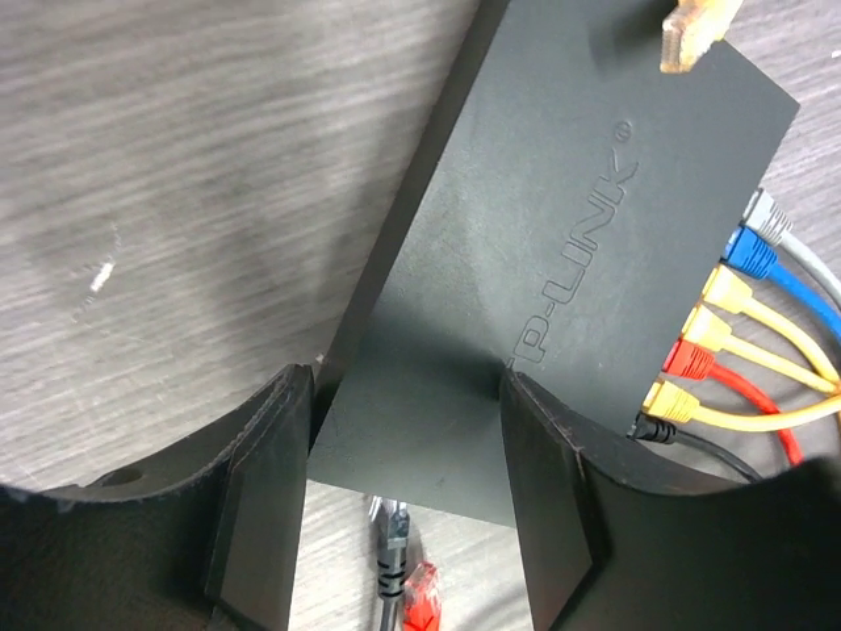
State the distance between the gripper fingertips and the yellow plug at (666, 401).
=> About 99 millimeters
